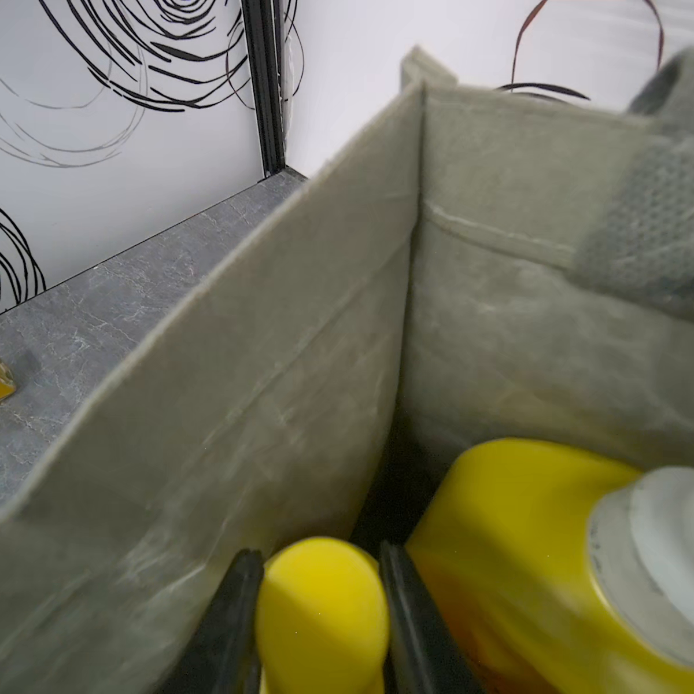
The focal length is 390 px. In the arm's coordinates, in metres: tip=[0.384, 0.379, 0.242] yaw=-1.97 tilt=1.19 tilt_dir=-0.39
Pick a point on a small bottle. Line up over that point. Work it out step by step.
Small bottle: pixel (321, 606)
Spot straight below the gripper: (320, 566)
Offset right in the image ~ 0.001 m
Offset up in the image ~ -0.012 m
Image right, in the arm's axes = (cos(yaw), sin(yaw)) = (cos(-1.97), sin(-1.97)) = (-0.389, -0.921)
Image up, in the arm's axes = (-sin(yaw), cos(yaw)) = (0.921, -0.389)
Move = offset right * image right + offset up * image up = 0.001 * (-0.389, -0.921) + (-0.012) * (0.921, -0.389) = (-0.011, 0.004) m
Goal = tip + move = (0.384, 0.379) + (-0.011, 0.004) = (0.373, 0.383) m
Distance to move = sqrt((-0.011)**2 + 0.004**2) = 0.012 m
Lined up before the move (within 0.02 m)? 0.012 < 0.02, so yes
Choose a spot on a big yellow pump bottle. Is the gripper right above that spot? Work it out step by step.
Big yellow pump bottle: pixel (525, 571)
Spot straight below the gripper: (320, 566)
Offset right in the image ~ 0.057 m
Offset up in the image ~ 0.002 m
Image right, in the arm's axes = (cos(yaw), sin(yaw)) = (cos(-1.97), sin(-1.97)) = (-0.389, -0.921)
Image up, in the arm's axes = (-sin(yaw), cos(yaw)) = (0.921, -0.389)
Move = offset right * image right + offset up * image up = 0.057 * (-0.389, -0.921) + 0.002 * (0.921, -0.389) = (-0.020, -0.053) m
Goal = tip + move = (0.384, 0.379) + (-0.020, -0.053) = (0.364, 0.326) m
Distance to move = sqrt((-0.020)**2 + (-0.053)**2) = 0.057 m
Lined up (within 0.02 m)? 0.057 >= 0.02, so no
